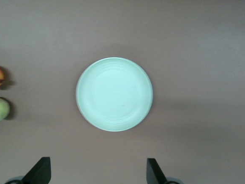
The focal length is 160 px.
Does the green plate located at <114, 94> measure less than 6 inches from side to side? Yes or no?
no
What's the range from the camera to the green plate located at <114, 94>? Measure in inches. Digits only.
20.1
